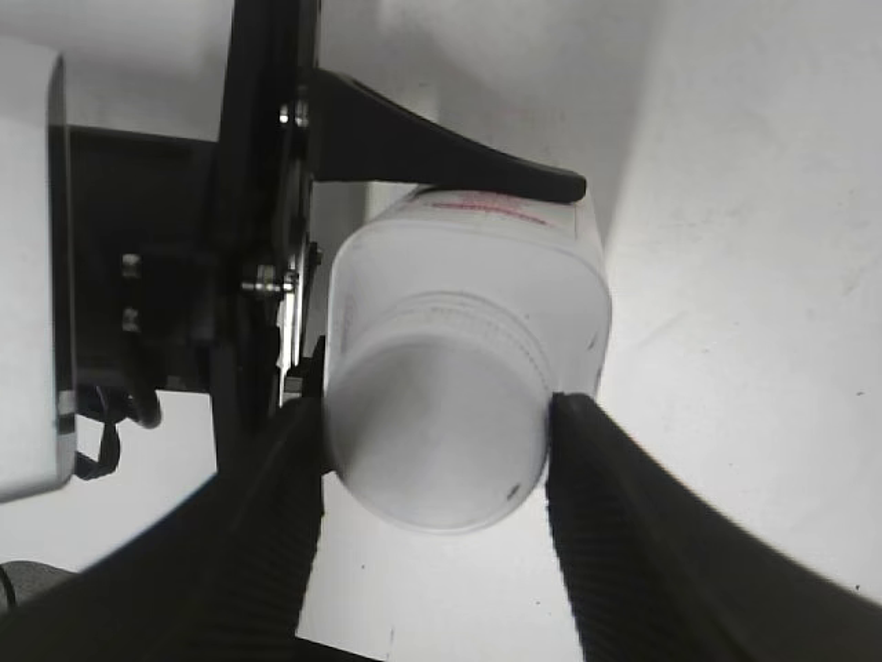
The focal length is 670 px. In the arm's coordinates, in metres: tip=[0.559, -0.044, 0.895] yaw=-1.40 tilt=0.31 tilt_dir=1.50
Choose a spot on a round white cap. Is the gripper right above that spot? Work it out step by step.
Round white cap: pixel (434, 428)
Where the gripper would land: (437, 447)
Gap right in the picture: about 0.001 m
Gap up in the picture: about 0.007 m
Picture right, in the arm's axes = (cos(yaw), sin(yaw)) = (cos(-1.40), sin(-1.40)) = (0.170, -0.985)
Picture up, in the arm's axes = (-sin(yaw), cos(yaw)) = (0.985, 0.170)
Move = gap right * picture right + gap up * picture up = 0.001 * (0.170, -0.985) + 0.007 * (0.985, 0.170) = (0.007, 0.000) m
Goal = tip + move = (0.559, -0.044) + (0.007, 0.000) = (0.566, -0.044) m
Distance to move = sqrt(0.007^2 + 0.000^2) = 0.007 m
Lined up (within 0.02 m)? 0.007 < 0.02, so yes
